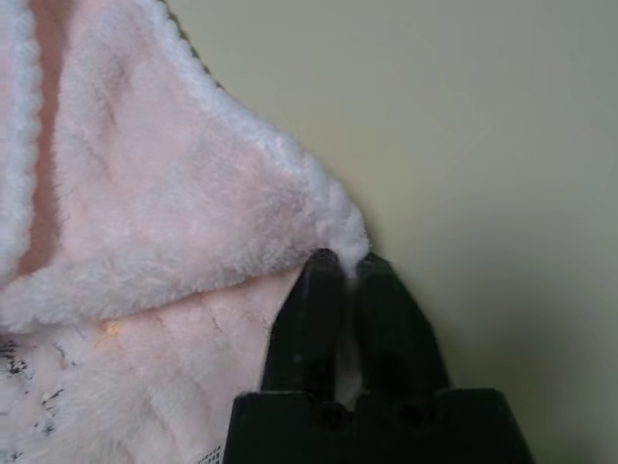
Q1. So how far away from us is the surface at <358, 142> in this picture? Roughly is fine. Use a full sentence.
A1. The camera sees the surface at <358, 142> at a depth of 132 millimetres.

Q2. Tell me the distance from the viewpoint to the white edging @ <334, 217>. Roughly is fine. Use a full sentence.
A2. The picture puts the white edging @ <334, 217> at a depth of 110 millimetres.

Q3. How far is the white edging @ <334, 217> from the surface at <16, 77>? Roughly is fine. Use a full sentence.
A3. The distance separating the white edging @ <334, 217> and the surface at <16, 77> is roughly 119 millimetres.

